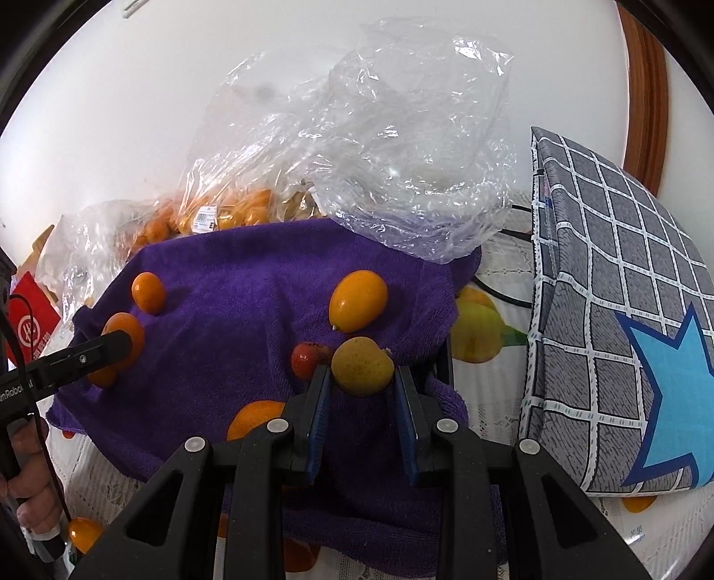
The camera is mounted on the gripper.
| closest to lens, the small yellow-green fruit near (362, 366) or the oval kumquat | small yellow-green fruit |
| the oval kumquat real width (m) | 0.04 |
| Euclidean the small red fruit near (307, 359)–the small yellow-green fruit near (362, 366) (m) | 0.04 |
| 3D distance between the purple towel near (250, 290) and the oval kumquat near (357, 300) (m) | 0.10 |
